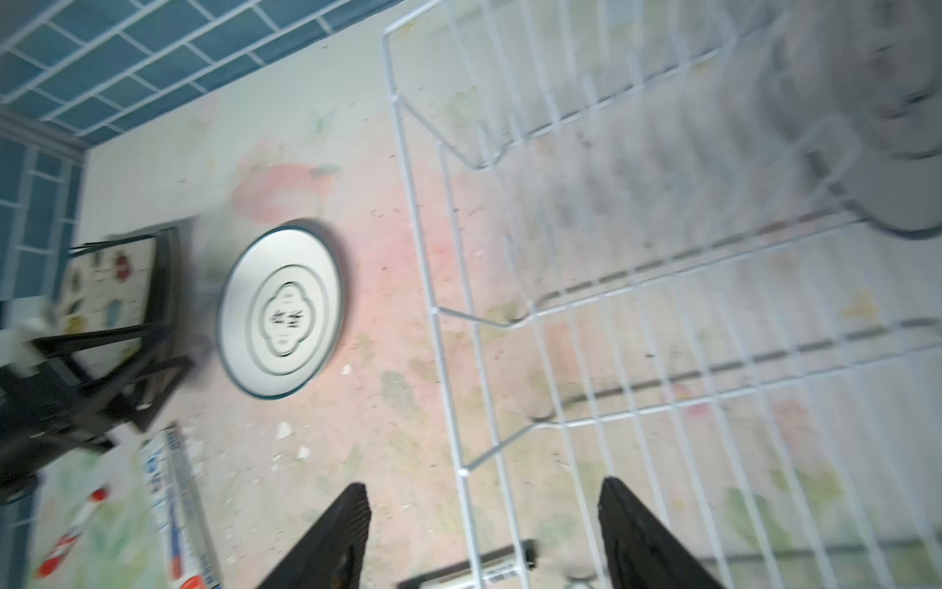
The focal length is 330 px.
What depth does the camera see the round plate at column 282, row 289 at?
about 40 centimeters
Are my finger tips less than 20 centimeters off from the dish rack at column 718, row 320? Write 1 for yes and 0 for no.
0
need to line the fingers up with the round plate at column 282, row 289, which way, left or right?
left
